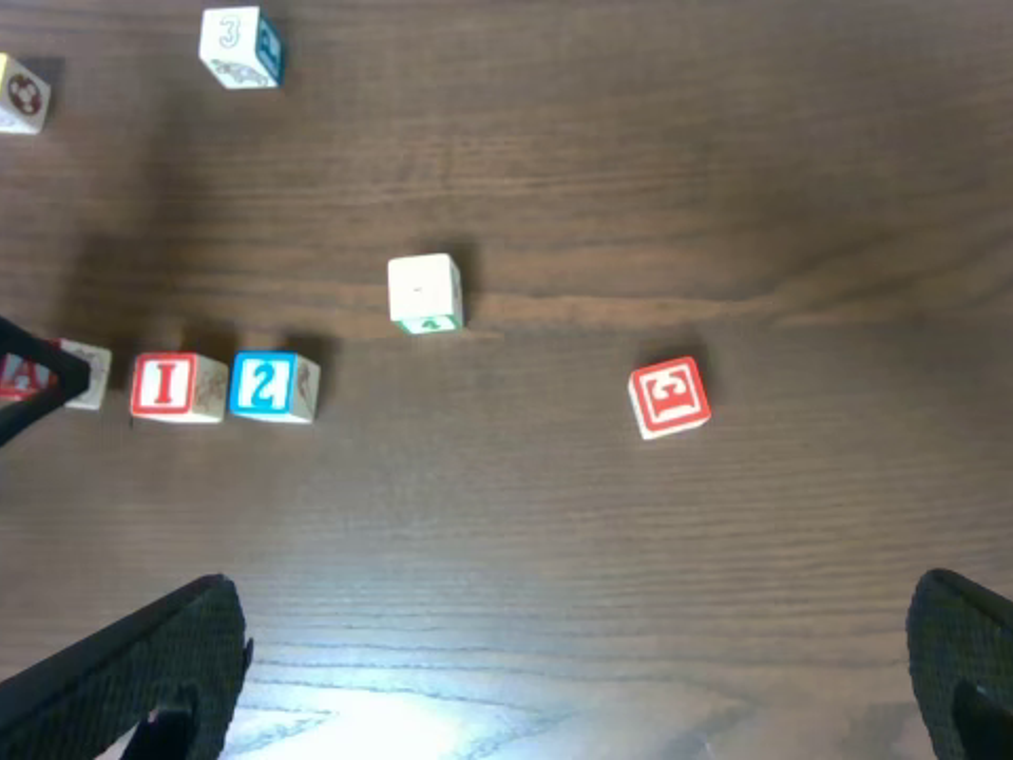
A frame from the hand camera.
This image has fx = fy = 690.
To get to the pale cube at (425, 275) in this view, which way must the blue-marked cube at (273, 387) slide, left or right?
right
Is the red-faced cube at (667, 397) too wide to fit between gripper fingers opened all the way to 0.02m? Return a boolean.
true
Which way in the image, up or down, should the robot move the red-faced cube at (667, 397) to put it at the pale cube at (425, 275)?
up
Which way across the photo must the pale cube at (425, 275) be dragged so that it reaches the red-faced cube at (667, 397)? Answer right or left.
right
